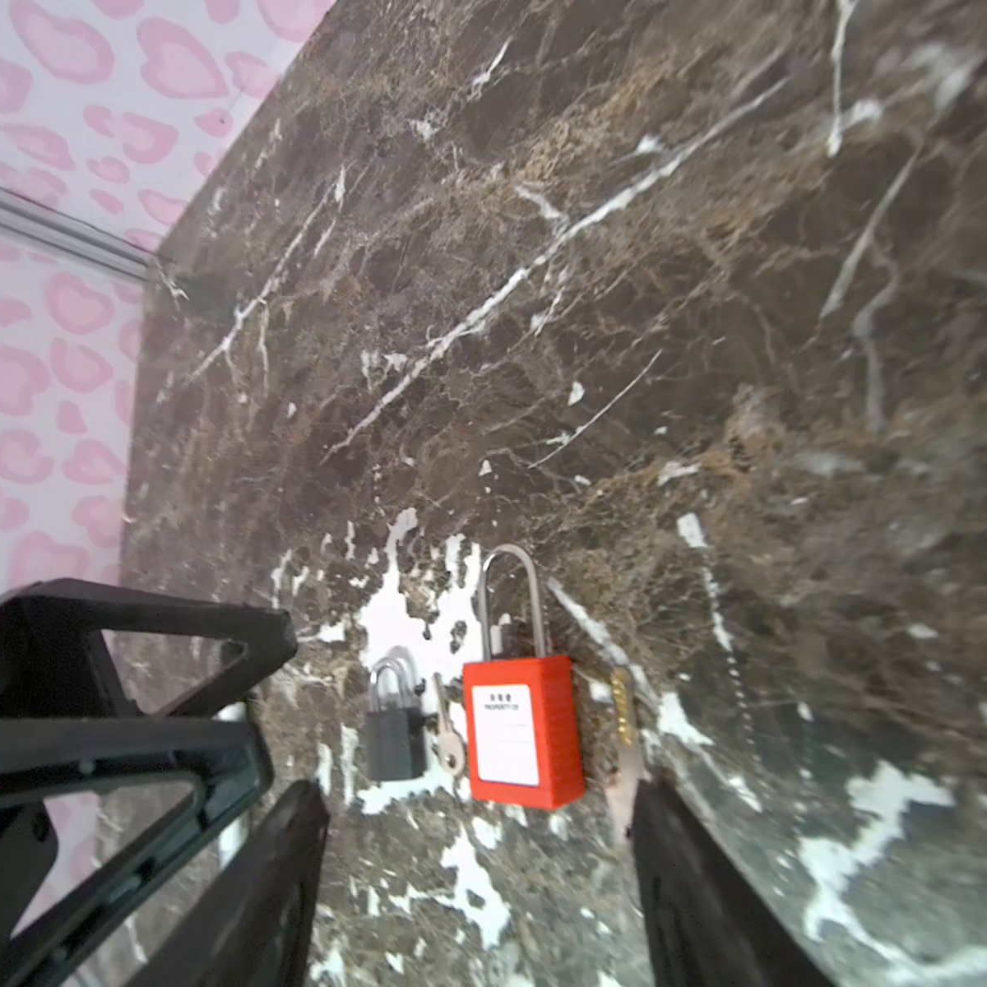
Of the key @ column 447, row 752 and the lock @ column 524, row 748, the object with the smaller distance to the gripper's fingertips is the lock.
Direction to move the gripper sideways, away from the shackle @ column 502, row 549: left.
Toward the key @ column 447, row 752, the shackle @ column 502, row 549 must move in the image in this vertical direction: down.
